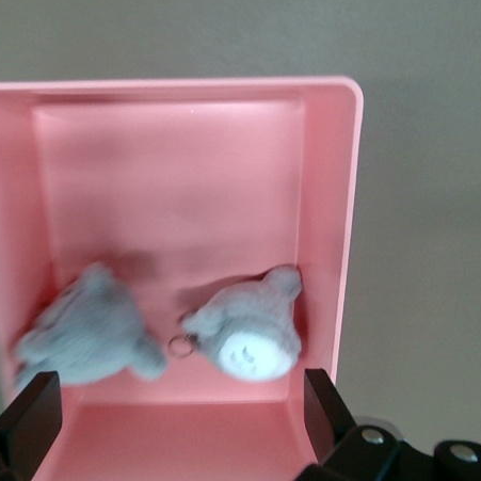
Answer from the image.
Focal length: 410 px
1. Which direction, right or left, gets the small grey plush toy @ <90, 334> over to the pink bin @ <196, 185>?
right
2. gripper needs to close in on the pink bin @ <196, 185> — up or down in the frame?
up
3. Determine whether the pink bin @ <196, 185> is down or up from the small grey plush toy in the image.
up
